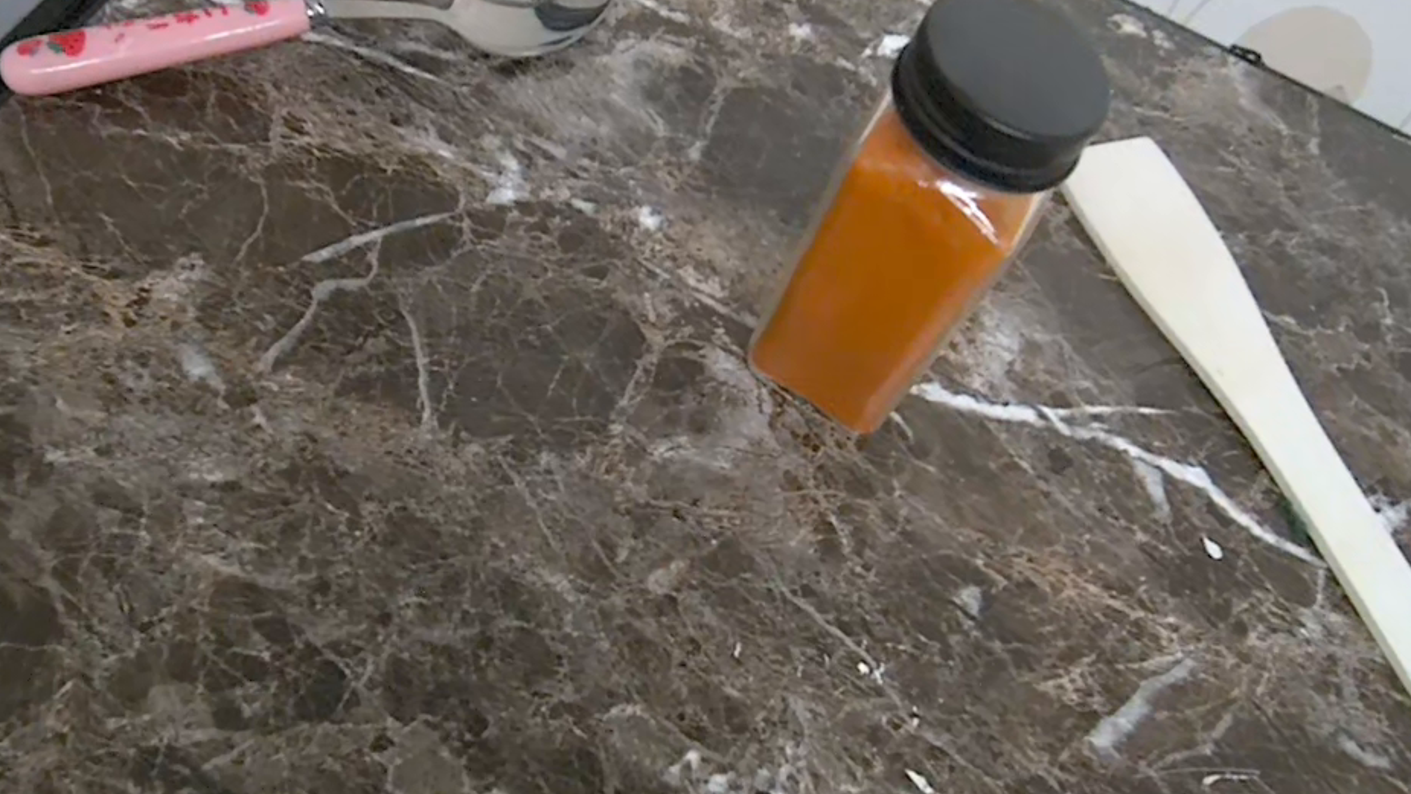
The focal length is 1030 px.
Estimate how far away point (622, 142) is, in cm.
32.3
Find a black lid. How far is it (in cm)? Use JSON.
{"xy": [995, 84], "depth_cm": 20.6}
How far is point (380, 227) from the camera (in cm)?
28.9
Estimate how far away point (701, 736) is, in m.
0.243
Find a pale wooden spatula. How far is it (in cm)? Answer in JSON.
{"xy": [1126, 192], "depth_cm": 35.7}
